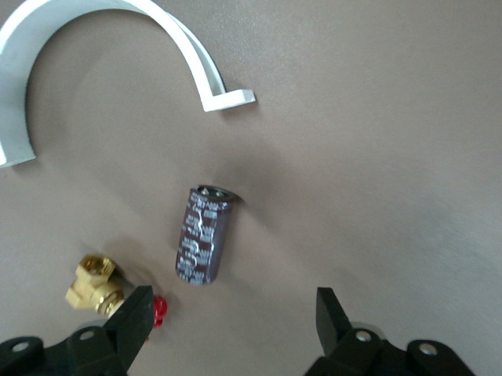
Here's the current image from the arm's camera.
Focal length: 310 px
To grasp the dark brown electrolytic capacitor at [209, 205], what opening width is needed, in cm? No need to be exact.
That'd be about 3 cm.
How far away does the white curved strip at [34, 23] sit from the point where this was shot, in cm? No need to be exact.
It's roughly 19 cm from the lens.
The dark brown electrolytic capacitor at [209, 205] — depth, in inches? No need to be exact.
Around 7 in.
